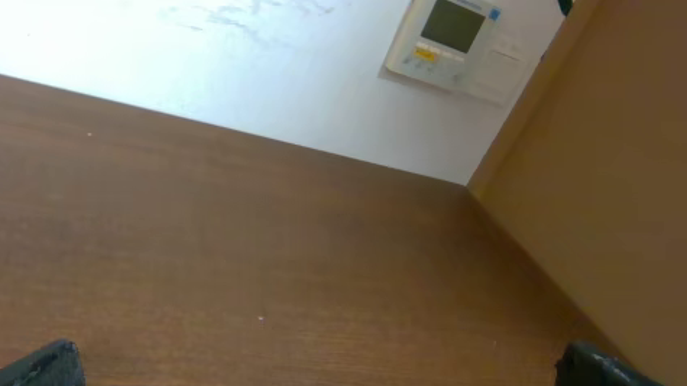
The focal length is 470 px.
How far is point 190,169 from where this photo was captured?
492mm

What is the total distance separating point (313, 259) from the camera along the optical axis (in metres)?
0.446

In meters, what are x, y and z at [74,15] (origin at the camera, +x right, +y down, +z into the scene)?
(-0.296, -0.196, 0.496)

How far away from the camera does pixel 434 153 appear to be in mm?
760

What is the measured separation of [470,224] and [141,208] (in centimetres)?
45.7

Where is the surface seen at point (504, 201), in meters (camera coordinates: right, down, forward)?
(0.246, 0.013, 0.741)

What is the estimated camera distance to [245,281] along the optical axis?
0.380m

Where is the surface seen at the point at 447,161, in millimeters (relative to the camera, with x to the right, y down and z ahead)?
(168, -52, 776)

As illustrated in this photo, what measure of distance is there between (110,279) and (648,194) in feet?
1.838

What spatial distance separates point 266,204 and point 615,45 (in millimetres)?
499

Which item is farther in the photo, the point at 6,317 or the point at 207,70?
the point at 207,70

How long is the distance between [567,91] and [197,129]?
51.4cm

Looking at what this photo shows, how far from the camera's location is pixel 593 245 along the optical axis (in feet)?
1.948

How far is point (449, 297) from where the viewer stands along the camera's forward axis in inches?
19.35

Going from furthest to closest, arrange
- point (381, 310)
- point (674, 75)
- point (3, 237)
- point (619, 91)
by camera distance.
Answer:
1. point (619, 91)
2. point (674, 75)
3. point (381, 310)
4. point (3, 237)

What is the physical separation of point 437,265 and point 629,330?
220 mm

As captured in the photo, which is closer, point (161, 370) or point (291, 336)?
point (161, 370)

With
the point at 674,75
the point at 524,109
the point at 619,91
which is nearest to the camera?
the point at 674,75

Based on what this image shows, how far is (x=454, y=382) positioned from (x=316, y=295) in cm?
13.2

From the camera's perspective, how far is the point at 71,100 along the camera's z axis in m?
0.514

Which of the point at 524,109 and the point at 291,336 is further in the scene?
the point at 524,109

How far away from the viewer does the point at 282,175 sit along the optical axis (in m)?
0.571

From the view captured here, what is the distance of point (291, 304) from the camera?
0.379 meters
